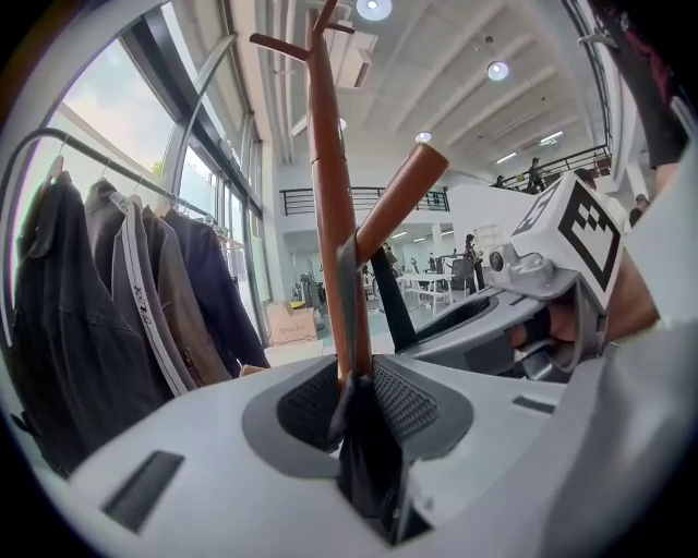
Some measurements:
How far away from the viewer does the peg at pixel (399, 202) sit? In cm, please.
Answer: It's roughly 8.5 cm from the lens.
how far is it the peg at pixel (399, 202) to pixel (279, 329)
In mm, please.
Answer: 2793 mm
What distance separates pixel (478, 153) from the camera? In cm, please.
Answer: Roughly 469.0 cm from the viewpoint.
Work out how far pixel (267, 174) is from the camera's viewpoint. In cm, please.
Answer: The camera is 325.8 cm from pixel (267, 174).
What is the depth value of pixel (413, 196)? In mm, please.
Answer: 80 mm, roughly.
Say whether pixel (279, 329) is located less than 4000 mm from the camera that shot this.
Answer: Yep
